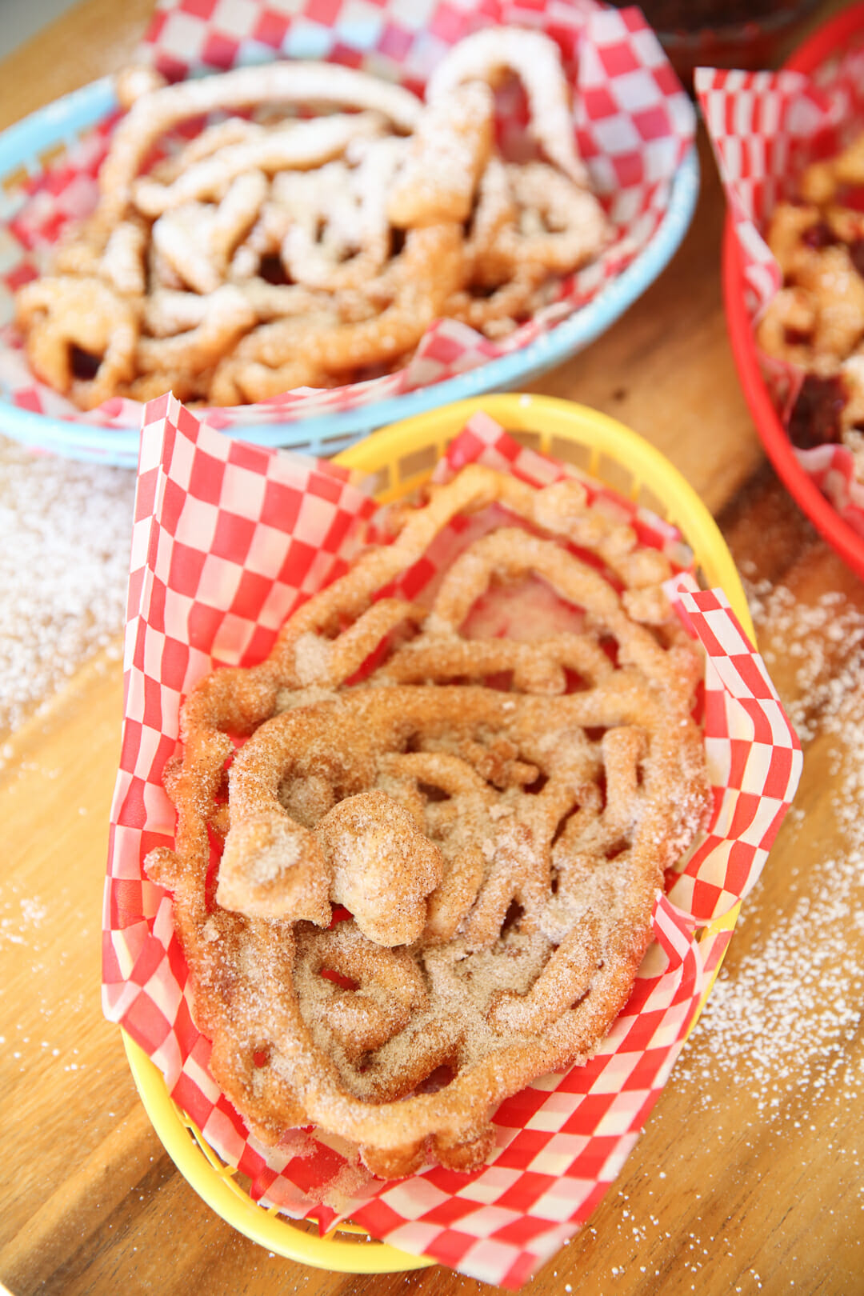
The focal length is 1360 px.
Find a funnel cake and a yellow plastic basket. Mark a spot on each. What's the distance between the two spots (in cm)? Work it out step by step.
Funnel cake: pixel (437, 828), depth ~ 33.5 cm
Yellow plastic basket: pixel (395, 480), depth ~ 39.4 cm
Difference in the image plane ~ 9.4 cm
Depth difference = 39.4 - 33.5 = 5.9 cm
Total distance = sqrt(difference in the image plane**2 + depth difference**2) = sqrt(9.4**2 + 5.9**2) = 11.1 cm
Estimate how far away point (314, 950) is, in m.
0.322
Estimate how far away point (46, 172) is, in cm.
45.8
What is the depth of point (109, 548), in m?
0.416
